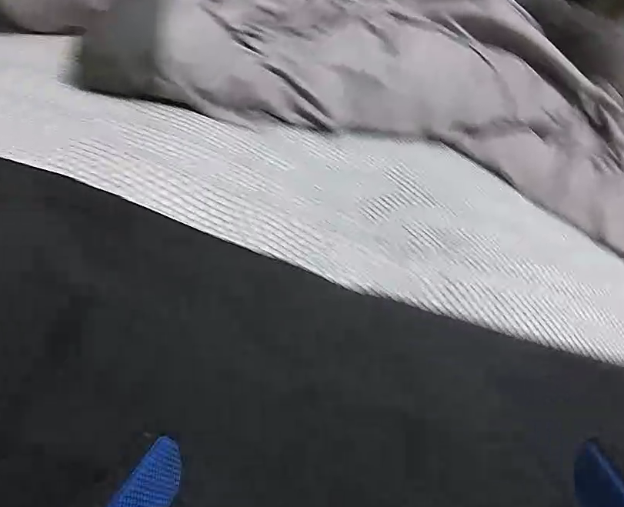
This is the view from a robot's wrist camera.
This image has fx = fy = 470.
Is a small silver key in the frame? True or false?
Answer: False
Where in the image can you see the bed?
Answer: <390, 216>
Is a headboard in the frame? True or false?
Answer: False
